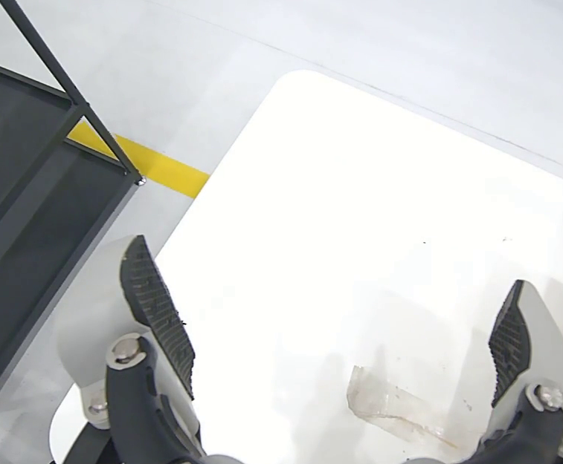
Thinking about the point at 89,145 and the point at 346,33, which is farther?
the point at 346,33

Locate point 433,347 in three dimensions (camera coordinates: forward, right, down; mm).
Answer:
(394, 178, 135)

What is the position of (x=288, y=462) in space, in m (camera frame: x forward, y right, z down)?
(0.350, 0.007, 0.240)

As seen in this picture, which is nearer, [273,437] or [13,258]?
[273,437]

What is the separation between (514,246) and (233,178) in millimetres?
384

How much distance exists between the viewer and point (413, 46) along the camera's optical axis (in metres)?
1.436

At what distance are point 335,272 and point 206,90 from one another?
1.127m

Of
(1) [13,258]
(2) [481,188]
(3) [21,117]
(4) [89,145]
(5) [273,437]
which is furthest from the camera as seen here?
(4) [89,145]

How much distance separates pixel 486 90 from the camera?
1344mm

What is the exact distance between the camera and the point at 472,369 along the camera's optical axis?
0.383m

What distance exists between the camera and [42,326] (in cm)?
104.3

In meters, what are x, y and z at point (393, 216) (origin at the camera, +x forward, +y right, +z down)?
(0.461, 0.147, -0.021)

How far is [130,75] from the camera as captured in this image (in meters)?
1.383

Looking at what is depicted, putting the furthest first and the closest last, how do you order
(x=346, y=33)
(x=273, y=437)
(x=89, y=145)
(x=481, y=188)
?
1. (x=346, y=33)
2. (x=89, y=145)
3. (x=481, y=188)
4. (x=273, y=437)

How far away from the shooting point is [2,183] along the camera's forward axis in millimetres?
827

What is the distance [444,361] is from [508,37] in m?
1.650

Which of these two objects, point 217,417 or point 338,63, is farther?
point 338,63

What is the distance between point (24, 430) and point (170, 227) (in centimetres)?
67.1

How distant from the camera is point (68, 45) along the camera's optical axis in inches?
56.99

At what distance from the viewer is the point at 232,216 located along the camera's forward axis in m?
0.463

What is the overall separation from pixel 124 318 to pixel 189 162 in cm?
118.8

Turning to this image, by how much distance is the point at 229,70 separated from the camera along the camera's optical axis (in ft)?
4.549

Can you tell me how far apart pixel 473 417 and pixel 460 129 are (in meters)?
1.175
